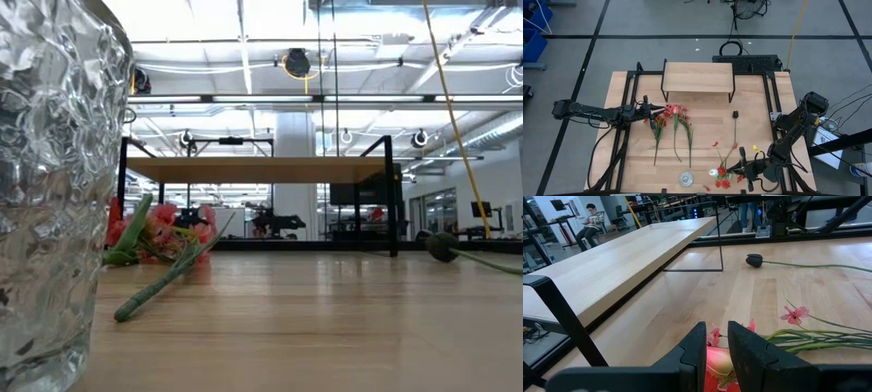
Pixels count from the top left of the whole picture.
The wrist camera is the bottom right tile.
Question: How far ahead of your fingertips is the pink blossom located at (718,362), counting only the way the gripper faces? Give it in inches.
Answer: 2.2 inches

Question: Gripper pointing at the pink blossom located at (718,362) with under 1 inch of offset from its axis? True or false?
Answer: False

